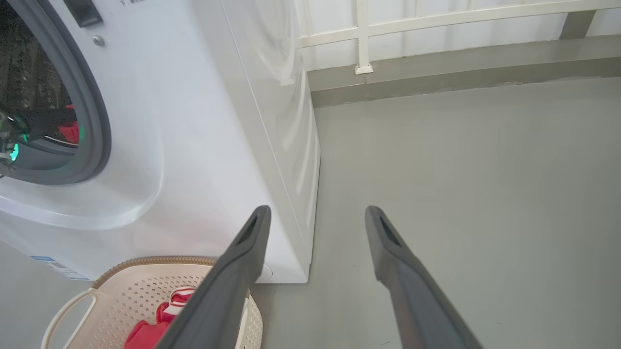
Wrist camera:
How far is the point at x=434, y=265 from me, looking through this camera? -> 462 mm
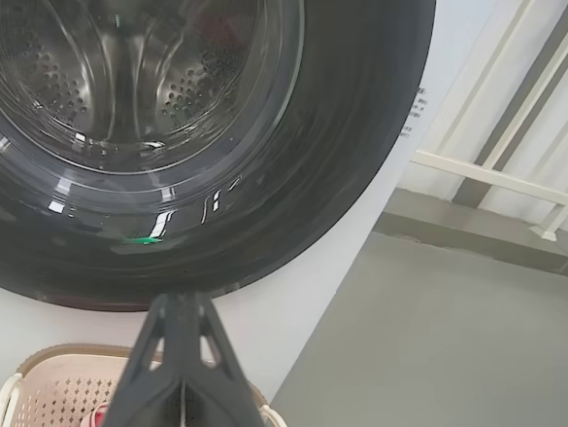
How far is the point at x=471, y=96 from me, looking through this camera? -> 1633 mm
